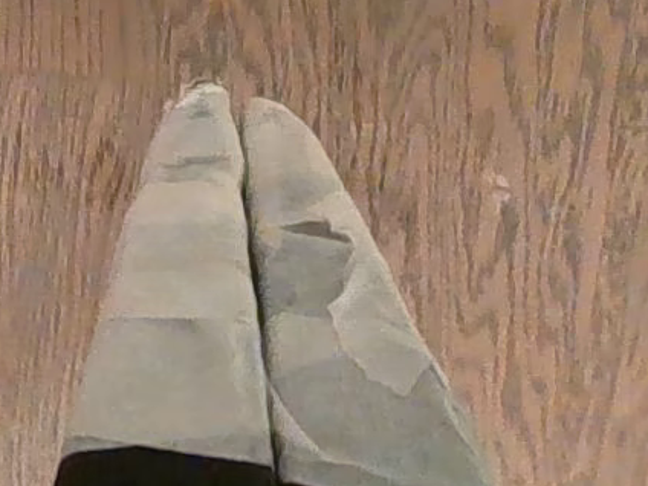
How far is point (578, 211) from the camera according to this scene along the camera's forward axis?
600 millimetres

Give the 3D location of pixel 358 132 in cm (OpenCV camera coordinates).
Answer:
(1.7, -6.3, 56.1)

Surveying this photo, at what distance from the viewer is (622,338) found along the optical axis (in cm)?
62.3

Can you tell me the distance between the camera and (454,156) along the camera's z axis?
0.577 m

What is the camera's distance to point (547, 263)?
23.73 inches

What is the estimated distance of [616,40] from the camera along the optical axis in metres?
0.583

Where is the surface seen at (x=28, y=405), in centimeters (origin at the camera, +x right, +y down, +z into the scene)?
(-17.1, 9.5, 55.2)

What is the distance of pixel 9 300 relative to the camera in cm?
53.8

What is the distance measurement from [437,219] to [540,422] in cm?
14.0

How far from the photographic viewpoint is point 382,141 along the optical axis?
566mm

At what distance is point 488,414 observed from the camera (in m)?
0.614

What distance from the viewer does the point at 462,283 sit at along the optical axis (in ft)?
1.949

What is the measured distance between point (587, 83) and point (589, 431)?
8.17 inches

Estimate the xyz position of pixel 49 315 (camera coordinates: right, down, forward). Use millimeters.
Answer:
(-157, 42, 545)
